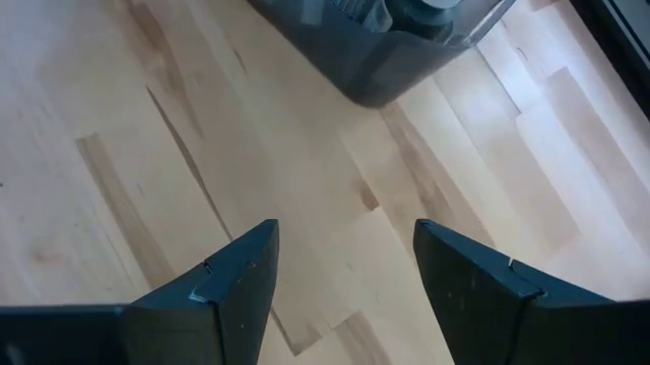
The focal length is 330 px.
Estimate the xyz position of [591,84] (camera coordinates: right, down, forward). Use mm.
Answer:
(232, -85, 283)

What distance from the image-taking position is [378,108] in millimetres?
219

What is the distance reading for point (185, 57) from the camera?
0.193 metres

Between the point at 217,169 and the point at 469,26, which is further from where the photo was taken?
the point at 217,169

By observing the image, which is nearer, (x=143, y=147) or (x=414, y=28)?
(x=414, y=28)

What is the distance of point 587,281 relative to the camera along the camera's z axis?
0.233 metres

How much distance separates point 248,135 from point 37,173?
4.09 inches

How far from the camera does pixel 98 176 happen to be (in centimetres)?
16.6

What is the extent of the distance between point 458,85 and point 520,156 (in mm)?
70

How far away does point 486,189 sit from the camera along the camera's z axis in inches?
8.99

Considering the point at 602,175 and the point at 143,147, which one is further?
the point at 602,175

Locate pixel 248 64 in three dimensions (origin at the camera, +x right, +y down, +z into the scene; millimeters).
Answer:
(-46, -73, 202)

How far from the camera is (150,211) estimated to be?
0.555ft

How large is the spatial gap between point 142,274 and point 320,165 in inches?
4.32

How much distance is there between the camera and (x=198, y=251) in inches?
6.72

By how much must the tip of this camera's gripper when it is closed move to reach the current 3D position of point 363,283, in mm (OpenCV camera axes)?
(12, 39, 80)

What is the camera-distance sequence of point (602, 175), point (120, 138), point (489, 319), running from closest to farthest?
point (489, 319), point (120, 138), point (602, 175)

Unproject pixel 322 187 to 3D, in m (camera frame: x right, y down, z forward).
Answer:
(-0.001, 0.002, 0.196)

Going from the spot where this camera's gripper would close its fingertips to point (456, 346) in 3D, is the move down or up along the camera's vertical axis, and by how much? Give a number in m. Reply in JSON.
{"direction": "down", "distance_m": 0.025}

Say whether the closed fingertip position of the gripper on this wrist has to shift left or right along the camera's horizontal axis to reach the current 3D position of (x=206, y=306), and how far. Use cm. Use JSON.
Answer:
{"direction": "left", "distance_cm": 3.0}

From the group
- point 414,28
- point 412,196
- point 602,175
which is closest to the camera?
point 414,28

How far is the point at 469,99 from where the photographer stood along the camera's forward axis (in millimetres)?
243

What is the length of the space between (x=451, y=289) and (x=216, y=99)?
0.161 metres

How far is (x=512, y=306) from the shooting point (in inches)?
2.54

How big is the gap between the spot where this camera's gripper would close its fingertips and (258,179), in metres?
0.094

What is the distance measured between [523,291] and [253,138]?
0.522 feet

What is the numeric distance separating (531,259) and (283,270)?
0.559ft
